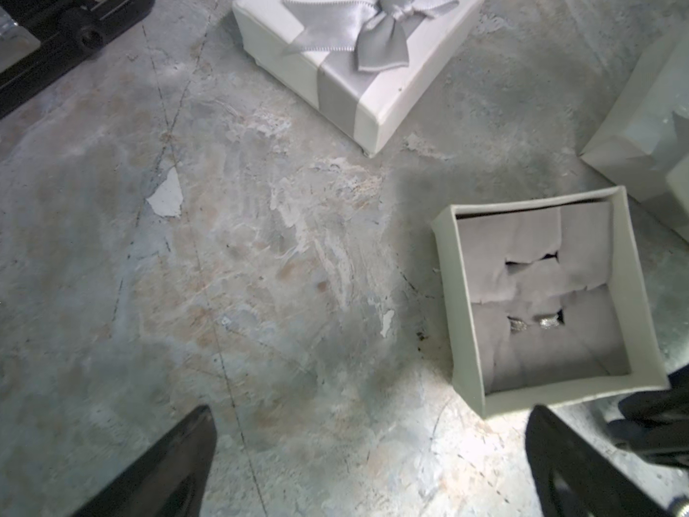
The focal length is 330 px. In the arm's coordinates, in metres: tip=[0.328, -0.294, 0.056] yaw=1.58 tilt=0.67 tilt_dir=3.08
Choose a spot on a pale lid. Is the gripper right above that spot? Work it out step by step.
Pale lid: at (658, 135)
Going straight down, the gripper lands at: (364, 377)
Gap right in the image ≈ 0.129 m
Gap up in the image ≈ 0.098 m
Image right, in the arm's axes = (cos(yaw), sin(yaw)) = (cos(1.58), sin(1.58)) = (-0.009, 1.000)
Image up, in the arm's axes = (-sin(yaw), cos(yaw)) = (-1.000, -0.009)
Move = gap right × image right + gap up × image up = 0.129 × (-0.009, 1.000) + 0.098 × (-1.000, -0.009) = (-0.099, 0.128) m
Target = tip + move = (0.328, -0.294) + (-0.099, 0.128) = (0.229, -0.166) m
Length of the move = √((-0.099)² + 0.128²) = 0.162 m
Lined up (within 0.02 m)? 0.162 ≥ 0.02, so no
